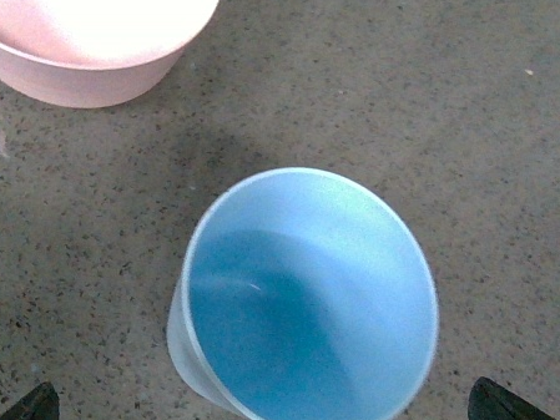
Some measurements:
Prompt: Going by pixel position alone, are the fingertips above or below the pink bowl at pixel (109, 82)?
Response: In the picture, the fingertips are below the pink bowl at pixel (109, 82).

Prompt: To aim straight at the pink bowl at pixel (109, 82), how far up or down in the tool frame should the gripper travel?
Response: 4.1 cm up in the tool frame.

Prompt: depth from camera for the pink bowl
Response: I'd estimate 19.2 cm.

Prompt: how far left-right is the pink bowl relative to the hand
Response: Best guess: 5.2 cm left.

